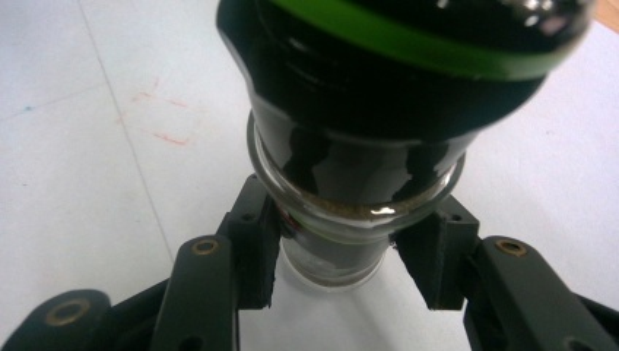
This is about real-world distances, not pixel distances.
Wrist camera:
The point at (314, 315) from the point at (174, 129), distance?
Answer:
11.5 cm
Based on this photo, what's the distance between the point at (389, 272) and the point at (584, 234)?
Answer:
9.0 cm
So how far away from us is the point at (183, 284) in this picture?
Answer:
5.4 cm
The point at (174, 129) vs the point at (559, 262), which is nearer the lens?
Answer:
the point at (559, 262)
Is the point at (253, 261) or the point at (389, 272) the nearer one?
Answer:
the point at (253, 261)
